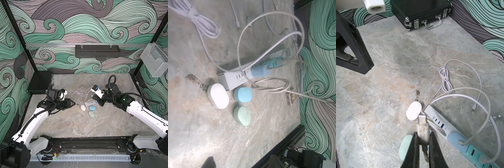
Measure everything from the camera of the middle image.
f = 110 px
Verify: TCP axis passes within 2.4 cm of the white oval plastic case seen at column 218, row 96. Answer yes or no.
No.
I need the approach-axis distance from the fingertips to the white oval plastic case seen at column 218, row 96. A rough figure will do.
About 16 cm.
